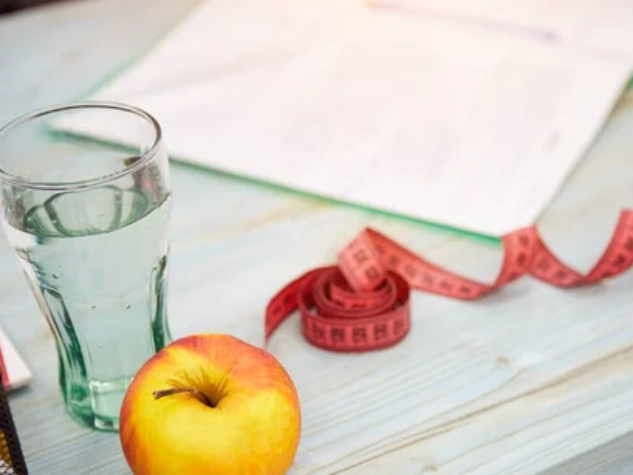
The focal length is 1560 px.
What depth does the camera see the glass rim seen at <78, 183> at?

65.7 cm from the camera.

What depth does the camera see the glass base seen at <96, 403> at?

72.9 cm from the camera.

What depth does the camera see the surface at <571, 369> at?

76.1 cm from the camera.

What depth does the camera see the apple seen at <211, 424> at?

64.0 cm from the camera.

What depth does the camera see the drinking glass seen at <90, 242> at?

69.0 cm from the camera.

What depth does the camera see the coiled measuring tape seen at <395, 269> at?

83.8 cm from the camera.

